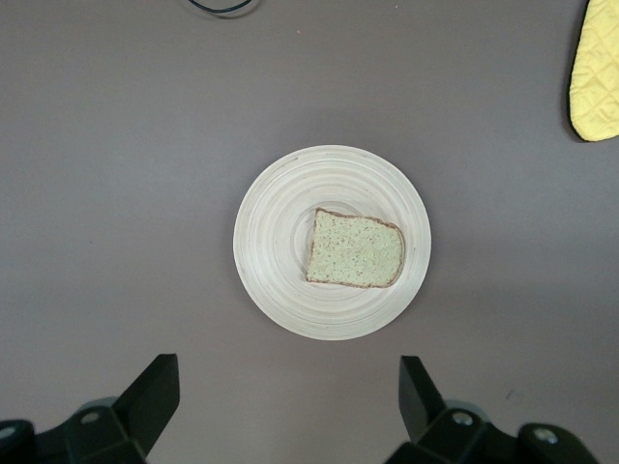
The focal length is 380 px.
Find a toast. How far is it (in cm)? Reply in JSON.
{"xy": [355, 249], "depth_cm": 58.1}
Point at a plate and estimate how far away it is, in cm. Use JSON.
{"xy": [280, 251], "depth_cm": 60.5}
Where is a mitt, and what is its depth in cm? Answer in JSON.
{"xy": [595, 72], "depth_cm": 55.9}
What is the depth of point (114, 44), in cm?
61.0
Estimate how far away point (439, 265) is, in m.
0.612
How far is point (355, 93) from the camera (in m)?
0.596
